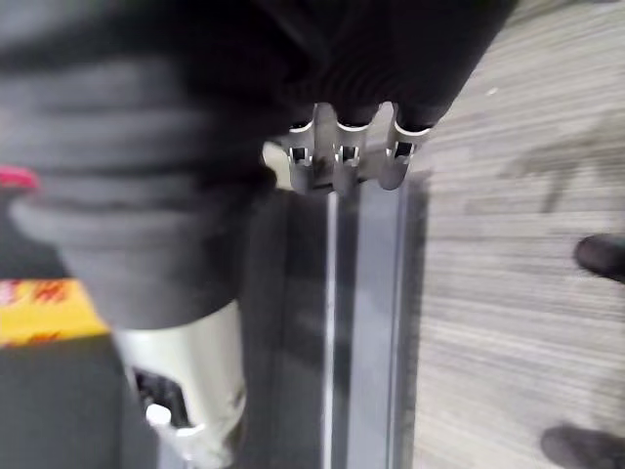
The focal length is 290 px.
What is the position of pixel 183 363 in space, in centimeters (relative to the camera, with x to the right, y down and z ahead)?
(-4.5, 4.5, 11.2)

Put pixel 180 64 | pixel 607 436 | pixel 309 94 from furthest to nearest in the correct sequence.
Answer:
1. pixel 607 436
2. pixel 309 94
3. pixel 180 64

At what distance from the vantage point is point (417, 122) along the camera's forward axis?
3.99 inches

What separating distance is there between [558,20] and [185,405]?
0.780 meters

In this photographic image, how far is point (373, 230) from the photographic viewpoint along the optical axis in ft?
1.974

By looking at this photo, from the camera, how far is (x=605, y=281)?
46.6 centimetres

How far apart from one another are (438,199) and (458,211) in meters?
0.049

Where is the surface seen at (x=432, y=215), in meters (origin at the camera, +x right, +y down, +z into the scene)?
(0.285, -0.068, 0.657)

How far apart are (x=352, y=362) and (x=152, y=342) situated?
0.582 meters

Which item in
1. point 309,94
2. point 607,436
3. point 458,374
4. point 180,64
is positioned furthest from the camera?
point 458,374

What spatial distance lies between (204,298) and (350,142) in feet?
0.311

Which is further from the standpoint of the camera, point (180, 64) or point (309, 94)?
point (309, 94)

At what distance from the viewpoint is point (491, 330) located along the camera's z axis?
22.45 inches

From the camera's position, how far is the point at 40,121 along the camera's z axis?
62 millimetres

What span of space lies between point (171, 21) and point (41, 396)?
0.575 metres

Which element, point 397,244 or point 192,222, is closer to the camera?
point 192,222

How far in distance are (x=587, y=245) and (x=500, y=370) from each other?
26.4 cm

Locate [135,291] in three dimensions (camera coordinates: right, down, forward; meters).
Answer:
(-0.052, 0.014, 0.091)

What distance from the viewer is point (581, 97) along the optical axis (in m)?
0.488

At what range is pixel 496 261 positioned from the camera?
22.49 inches

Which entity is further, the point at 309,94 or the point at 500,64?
the point at 500,64

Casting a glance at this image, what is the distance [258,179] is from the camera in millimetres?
72

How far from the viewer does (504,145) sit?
56.6 cm
